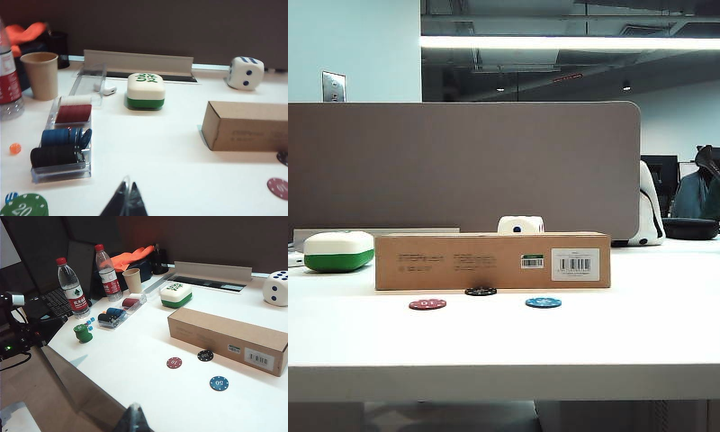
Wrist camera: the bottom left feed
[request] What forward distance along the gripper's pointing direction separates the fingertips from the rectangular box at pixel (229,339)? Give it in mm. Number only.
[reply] 338
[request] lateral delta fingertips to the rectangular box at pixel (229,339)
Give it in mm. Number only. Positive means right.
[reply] 170
